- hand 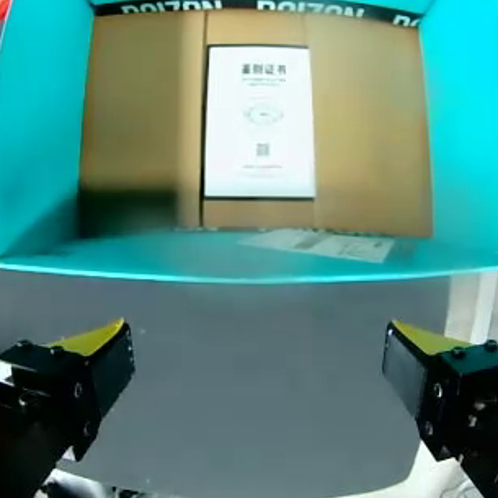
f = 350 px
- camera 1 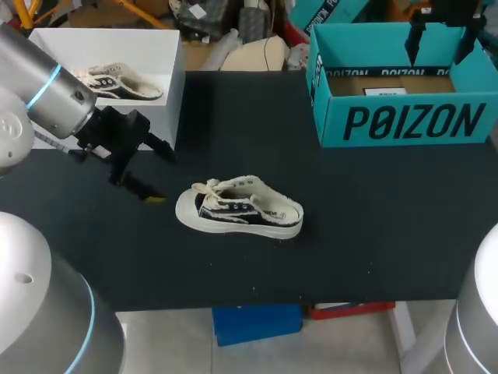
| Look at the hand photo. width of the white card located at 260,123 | 0.109 m |
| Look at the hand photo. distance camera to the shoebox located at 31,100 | 0.240 m |
